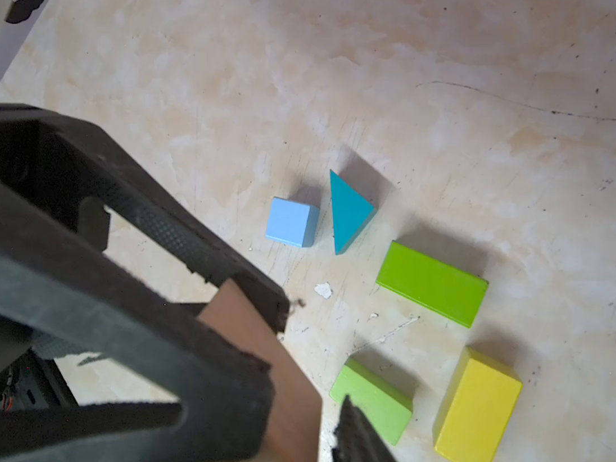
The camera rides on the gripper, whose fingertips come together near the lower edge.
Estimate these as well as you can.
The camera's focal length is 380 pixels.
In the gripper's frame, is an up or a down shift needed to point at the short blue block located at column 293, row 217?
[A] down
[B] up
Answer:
[A]
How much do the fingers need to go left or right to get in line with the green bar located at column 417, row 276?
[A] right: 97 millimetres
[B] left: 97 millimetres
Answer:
[A]
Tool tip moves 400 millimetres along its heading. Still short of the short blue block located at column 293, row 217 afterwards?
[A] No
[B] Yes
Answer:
[A]
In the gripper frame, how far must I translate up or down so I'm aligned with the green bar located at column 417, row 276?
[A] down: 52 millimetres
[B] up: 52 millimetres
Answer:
[A]
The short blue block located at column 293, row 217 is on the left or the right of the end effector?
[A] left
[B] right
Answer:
[B]
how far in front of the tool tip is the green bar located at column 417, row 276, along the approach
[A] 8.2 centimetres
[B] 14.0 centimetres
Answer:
[B]
